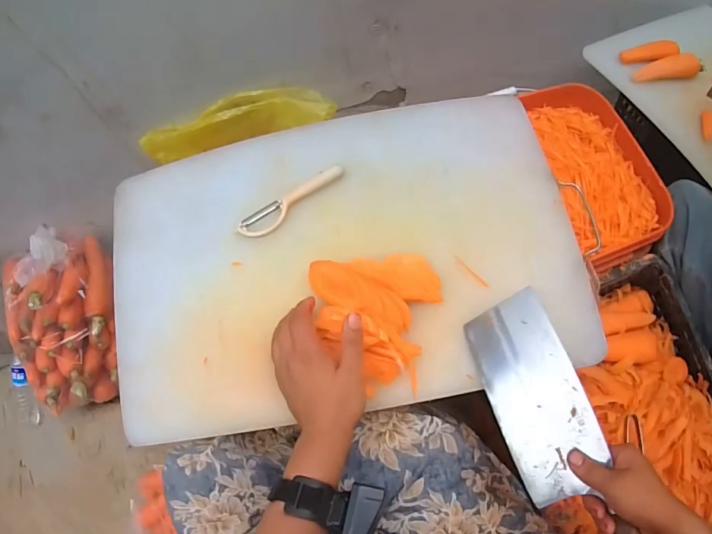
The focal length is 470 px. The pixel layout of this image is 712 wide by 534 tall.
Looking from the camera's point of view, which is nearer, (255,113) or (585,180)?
(585,180)

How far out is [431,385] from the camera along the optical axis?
0.461 metres

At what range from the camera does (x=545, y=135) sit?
722 mm

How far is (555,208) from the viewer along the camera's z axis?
1.684ft

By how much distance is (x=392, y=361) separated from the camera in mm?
460

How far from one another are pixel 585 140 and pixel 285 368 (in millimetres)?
625

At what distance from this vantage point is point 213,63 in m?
0.700

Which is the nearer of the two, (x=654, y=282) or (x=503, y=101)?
(x=503, y=101)

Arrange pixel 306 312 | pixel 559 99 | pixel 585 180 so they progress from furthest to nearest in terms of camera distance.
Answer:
pixel 559 99, pixel 585 180, pixel 306 312

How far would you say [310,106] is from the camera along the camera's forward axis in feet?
2.487

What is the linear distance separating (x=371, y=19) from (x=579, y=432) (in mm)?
690

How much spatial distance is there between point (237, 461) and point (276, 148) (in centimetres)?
37.4

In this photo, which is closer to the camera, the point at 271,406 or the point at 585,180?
the point at 271,406

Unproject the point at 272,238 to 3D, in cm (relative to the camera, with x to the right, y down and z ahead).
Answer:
(-9.6, -3.3, 53.3)

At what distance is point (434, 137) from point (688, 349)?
1.767ft

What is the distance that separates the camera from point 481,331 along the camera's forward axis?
46.4cm

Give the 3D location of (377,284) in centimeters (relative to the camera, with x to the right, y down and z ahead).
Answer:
(2.1, 1.8, 47.2)

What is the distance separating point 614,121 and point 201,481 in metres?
0.810

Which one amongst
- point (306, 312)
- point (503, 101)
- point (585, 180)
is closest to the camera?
point (306, 312)

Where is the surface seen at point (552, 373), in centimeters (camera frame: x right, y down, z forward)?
(18.9, 9.6, 41.1)

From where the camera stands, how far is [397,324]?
1.516 ft

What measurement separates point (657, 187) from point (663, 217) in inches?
1.90

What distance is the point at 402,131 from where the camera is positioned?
0.569 m
